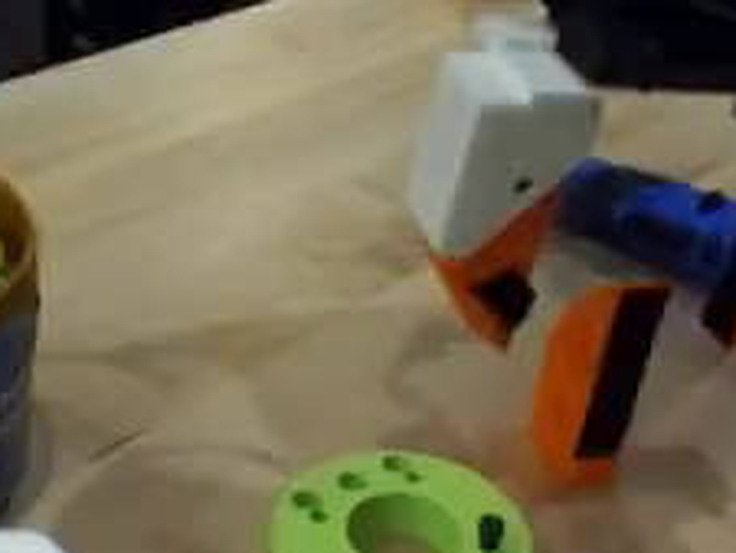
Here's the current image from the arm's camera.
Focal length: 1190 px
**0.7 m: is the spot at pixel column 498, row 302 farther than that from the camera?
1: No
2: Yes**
1

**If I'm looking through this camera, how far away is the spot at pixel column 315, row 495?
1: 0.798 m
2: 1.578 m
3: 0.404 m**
3

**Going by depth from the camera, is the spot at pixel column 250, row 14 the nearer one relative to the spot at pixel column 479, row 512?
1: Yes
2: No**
2

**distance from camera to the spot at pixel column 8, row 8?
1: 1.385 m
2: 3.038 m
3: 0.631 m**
2

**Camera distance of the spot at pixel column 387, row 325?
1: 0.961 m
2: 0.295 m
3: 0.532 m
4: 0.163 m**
3

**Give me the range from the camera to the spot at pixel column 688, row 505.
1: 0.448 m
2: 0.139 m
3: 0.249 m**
1

